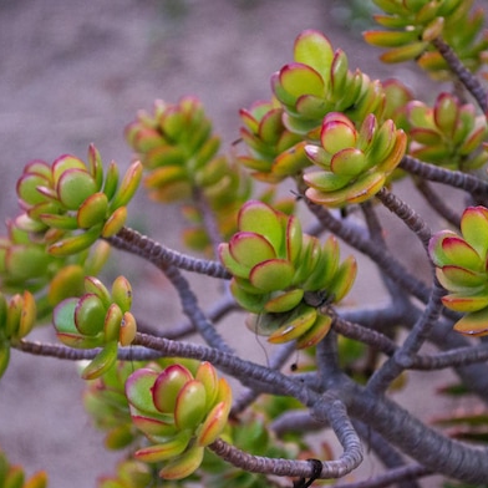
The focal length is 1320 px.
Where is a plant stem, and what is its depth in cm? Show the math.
Pixel: (164, 254)
Edges: (110, 237), (230, 276)
Size in pixels = √((230 - 110)² + (276 - 237)²) = 126 px
True size ≈ 6.8 cm
Depth = focal length · true size / size in pixels = 1320 · 6.8 / 126 = 71.2 cm
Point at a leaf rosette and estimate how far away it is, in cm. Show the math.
Pixel: (284, 275)
Edges: (240, 209), (325, 335)
Size in pixels = √((325 - 240)² + (335 - 209)²) = 152 px
True size ≈ 7.7 cm
Depth = focal length · true size / size in pixels = 1320 · 7.7 / 152 = 66.9 cm
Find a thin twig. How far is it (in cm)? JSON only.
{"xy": [364, 484], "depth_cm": 81.1}
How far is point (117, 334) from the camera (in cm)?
64.6
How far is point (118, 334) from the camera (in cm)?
64.5
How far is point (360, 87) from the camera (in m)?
0.70
